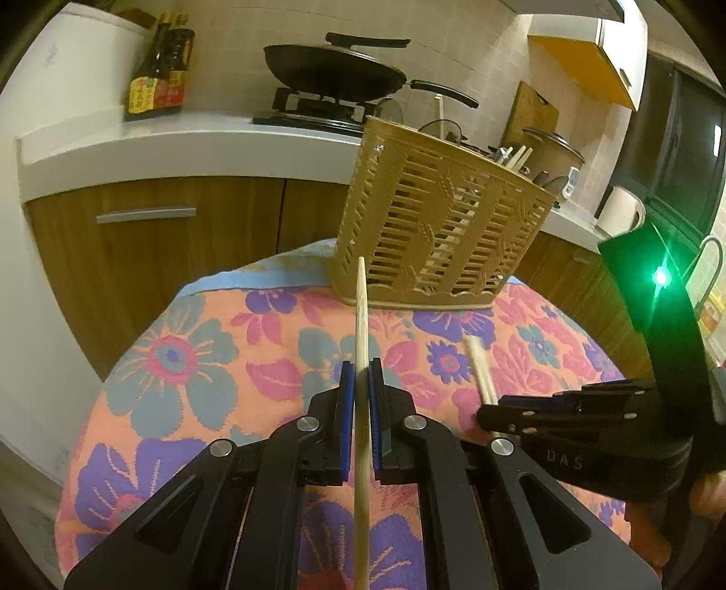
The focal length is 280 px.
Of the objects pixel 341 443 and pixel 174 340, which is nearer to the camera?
pixel 341 443

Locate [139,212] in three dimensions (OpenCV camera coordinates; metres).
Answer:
(-0.260, -0.103, 0.236)

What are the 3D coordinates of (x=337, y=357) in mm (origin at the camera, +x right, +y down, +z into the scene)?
(-17, 39, 187)

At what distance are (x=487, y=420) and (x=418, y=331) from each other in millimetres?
94

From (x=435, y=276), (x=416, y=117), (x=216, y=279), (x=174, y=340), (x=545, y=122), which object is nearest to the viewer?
(x=174, y=340)

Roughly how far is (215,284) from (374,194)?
0.141m

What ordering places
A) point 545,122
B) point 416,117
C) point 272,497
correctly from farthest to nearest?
point 545,122 → point 416,117 → point 272,497

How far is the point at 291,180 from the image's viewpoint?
0.292 m

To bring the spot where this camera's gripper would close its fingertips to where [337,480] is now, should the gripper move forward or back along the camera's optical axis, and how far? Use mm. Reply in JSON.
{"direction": "back", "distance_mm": 67}

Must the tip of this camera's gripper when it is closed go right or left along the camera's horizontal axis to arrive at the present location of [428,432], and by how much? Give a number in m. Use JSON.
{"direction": "right", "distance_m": 0.019}

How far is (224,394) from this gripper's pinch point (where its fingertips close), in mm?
82

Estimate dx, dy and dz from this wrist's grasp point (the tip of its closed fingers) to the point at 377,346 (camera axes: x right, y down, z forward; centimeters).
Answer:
(1.1, -0.2, 7.4)

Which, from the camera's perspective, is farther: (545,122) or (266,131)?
(545,122)

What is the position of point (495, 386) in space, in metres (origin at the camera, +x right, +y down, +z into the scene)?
(0.109, 0.070, 0.202)

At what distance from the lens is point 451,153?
0.518 feet

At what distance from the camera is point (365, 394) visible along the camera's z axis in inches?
4.49

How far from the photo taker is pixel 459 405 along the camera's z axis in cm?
18.0

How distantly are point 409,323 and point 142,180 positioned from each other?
0.323 metres

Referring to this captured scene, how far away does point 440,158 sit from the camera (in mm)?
160

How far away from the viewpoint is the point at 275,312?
0.659 ft

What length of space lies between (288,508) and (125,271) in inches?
15.49

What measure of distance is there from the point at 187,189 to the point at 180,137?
0.065m

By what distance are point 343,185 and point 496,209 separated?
0.188 metres

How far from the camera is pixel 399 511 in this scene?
115 mm

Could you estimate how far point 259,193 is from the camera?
0.287 meters

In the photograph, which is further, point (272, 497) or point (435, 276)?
point (435, 276)

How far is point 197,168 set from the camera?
231mm
